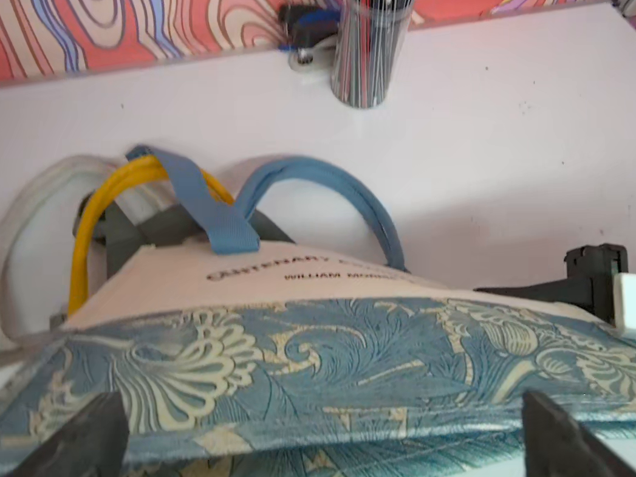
**Along the approach vector, what's the offset from the TCP to the yellow handle?**
33.7 centimetres

**What lateral offset separates the yellow handle from the gripper's fingertips?**
Left by 18.9 centimetres

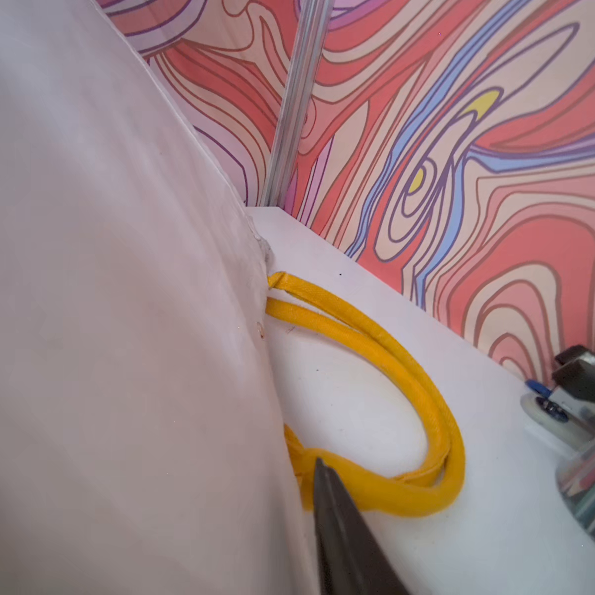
**Along the approach vector, what's the offset from the TCP to the yellow handle?**
5.7 centimetres

**What lateral offset separates the yellow handle from the gripper's fingertips?**
Right by 7.7 centimetres

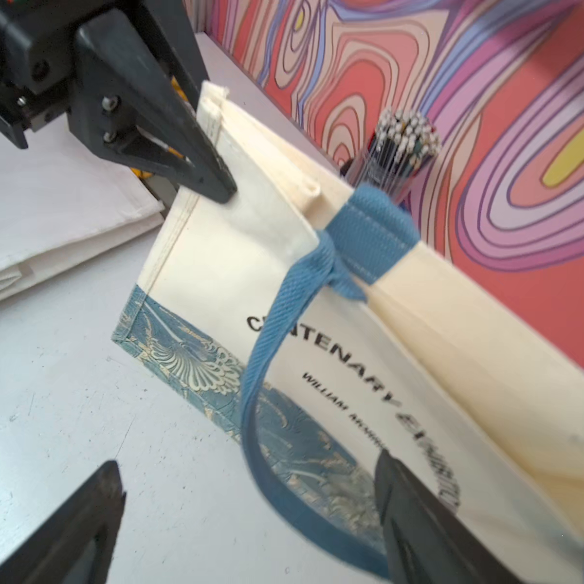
**Along the approach vector, what's the offset from the TCP to the cloth near (3, 213)?**
31.0 centimetres

**What lateral offset separates the bag near (421, 374) from the gripper's fingertips?**
Right by 7.9 centimetres

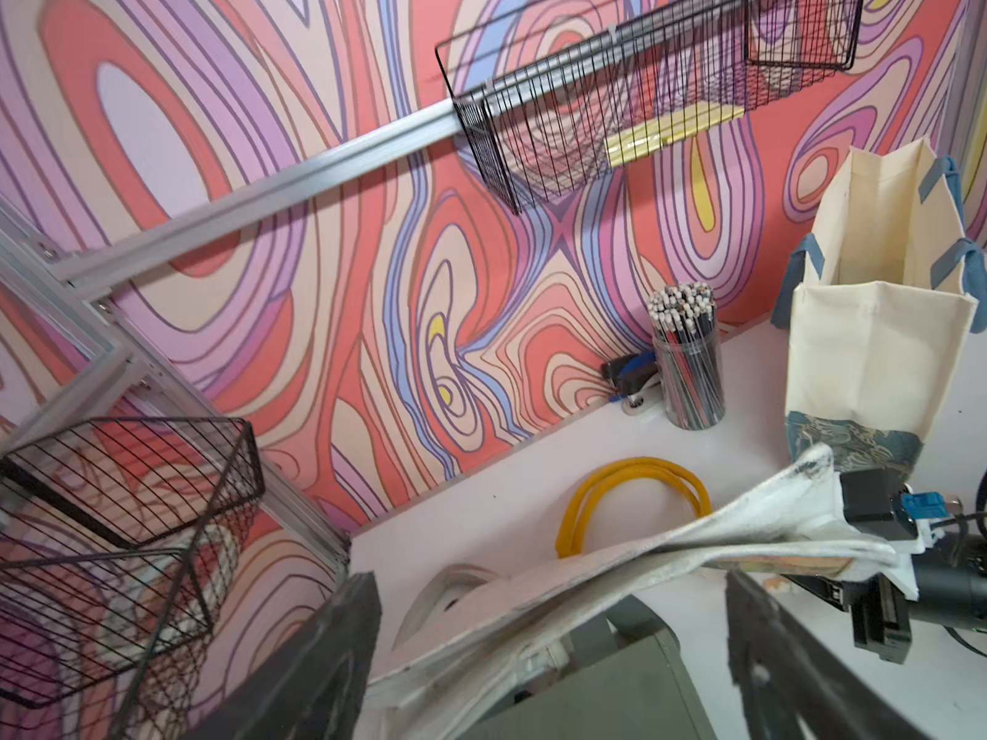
**Along the approach vector, what's the offset from the TCP to the canvas bag near (886, 291)?**
27.1 centimetres

**What lateral offset separates the canvas bag near (886, 291) from the gripper's fingertips?**
Right by 28.4 centimetres

